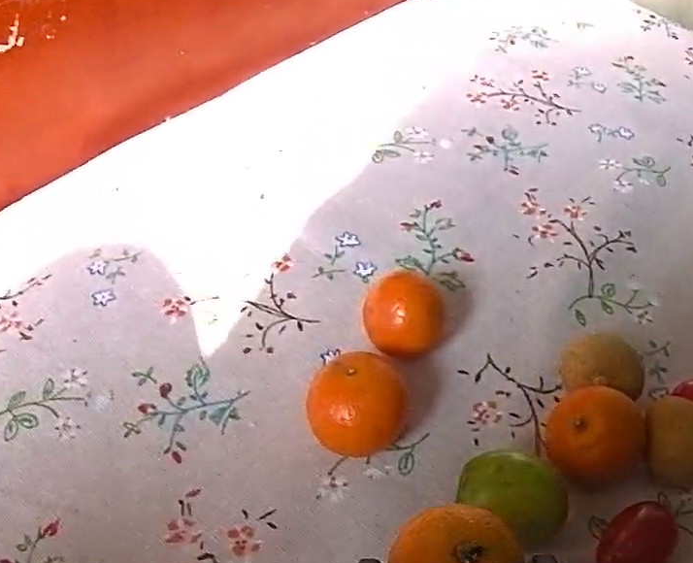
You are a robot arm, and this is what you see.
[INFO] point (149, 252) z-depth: 29.8 cm
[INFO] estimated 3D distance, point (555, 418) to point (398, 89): 23.2 cm
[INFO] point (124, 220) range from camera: 31.2 cm
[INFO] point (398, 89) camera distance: 38.9 cm
